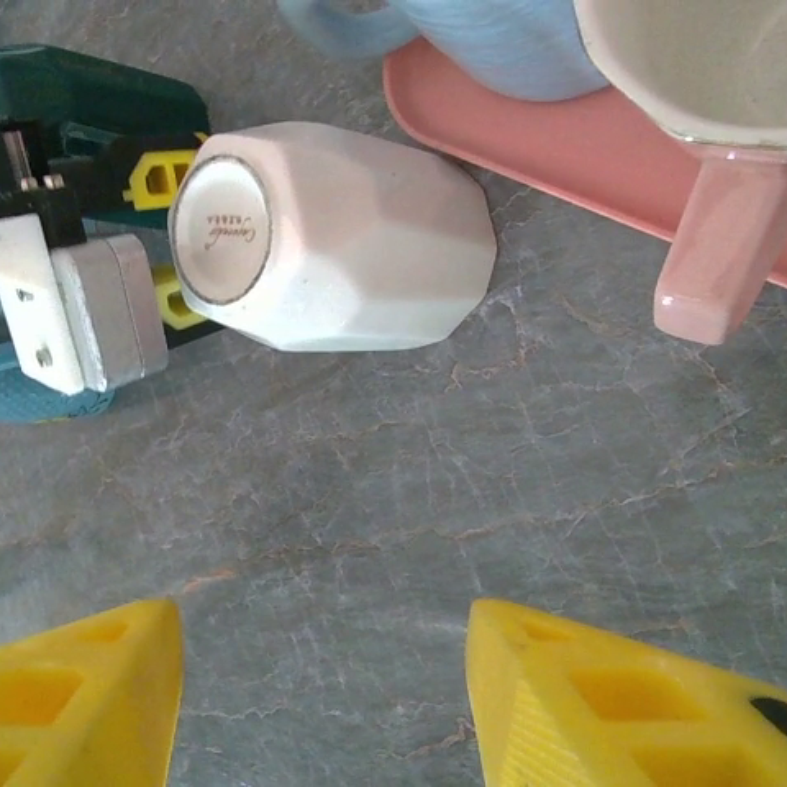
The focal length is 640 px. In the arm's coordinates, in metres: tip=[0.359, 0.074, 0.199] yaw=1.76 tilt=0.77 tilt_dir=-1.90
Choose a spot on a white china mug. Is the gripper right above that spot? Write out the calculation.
White china mug: pixel (350, 228)
Spot straight below the gripper: (645, 446)
Error right in the image ≈ -0.067 m
Error up in the image ≈ 0.074 m
Image right, in the arm's axes = (cos(yaw), sin(yaw)) = (cos(1.76), sin(1.76)) = (-0.188, 0.982)
Image up, in the arm's axes = (-sin(yaw), cos(yaw)) = (-0.982, -0.188)
Move = error right × image right + error up × image up = -0.067 × (-0.188, 0.982) + 0.074 × (-0.982, -0.188) = (-0.060, -0.080) m
Goal = tip + move = (0.359, 0.074) + (-0.060, -0.080) = (0.299, -0.006) m
Distance to move = √((-0.060)² + (-0.080)²) = 0.100 m
Lined up (within 0.02 m)? 0.100 ≥ 0.02, so no
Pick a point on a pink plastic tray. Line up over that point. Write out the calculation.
Pink plastic tray: pixel (563, 141)
Spot straight below the gripper: (645, 446)
Error right in the image ≈ -0.031 m
Error up in the image ≈ 0.111 m
Image right, in the arm's axes = (cos(yaw), sin(yaw)) = (cos(1.76), sin(1.76)) = (-0.188, 0.982)
Image up, in the arm's axes = (-sin(yaw), cos(yaw)) = (-0.982, -0.188)
Move = error right × image right + error up × image up = -0.031 × (-0.188, 0.982) + 0.111 × (-0.982, -0.188) = (-0.103, -0.051) m
Goal = tip + move = (0.359, 0.074) + (-0.103, -0.051) = (0.256, 0.023) m
Distance to move = √((-0.103)² + (-0.051)²) = 0.115 m
Lined up before moving (within 0.02 m)? 0.115 ≥ 0.02, so no
